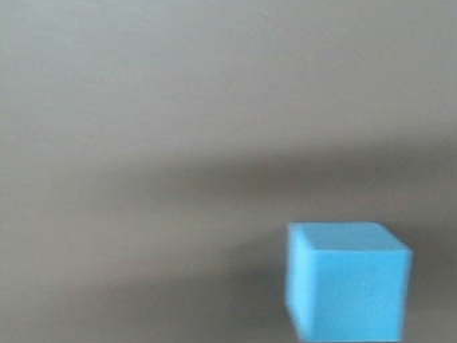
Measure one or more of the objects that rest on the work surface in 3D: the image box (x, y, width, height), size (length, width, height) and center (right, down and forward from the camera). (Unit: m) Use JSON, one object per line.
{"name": "blue cube", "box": [285, 222, 126, 121], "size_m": [0.056, 0.051, 0.075], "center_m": [0.064, 0.058, 0.302]}

